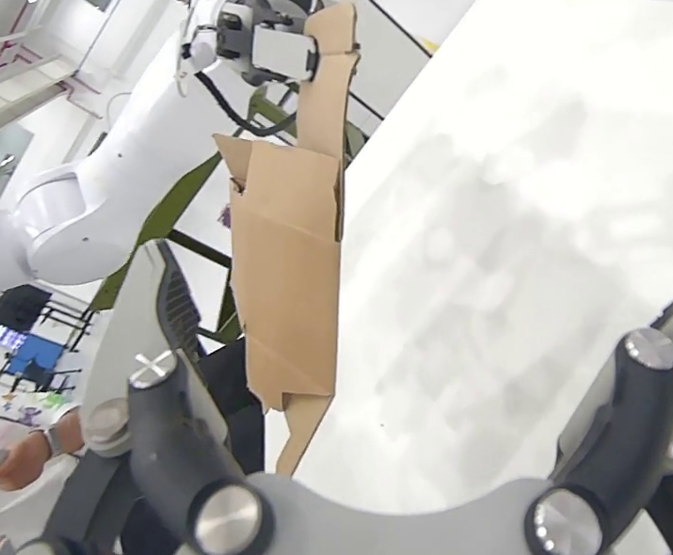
Looking at this photo, what's the depth of point (456, 71)? Around 0.520m.
Estimate how far from the lens point (33, 402) is. Around 1.036m.
Give me the range from the camera to point (64, 115). Around 5.776m.
Depth reading at point (456, 225)? Around 0.406m.
Estimate the distance between the camera and point (666, 377). Around 0.065m.
What distance is point (122, 23) from the camera at? Around 5.588m.
Give me the depth of point (168, 372). Around 0.091m.
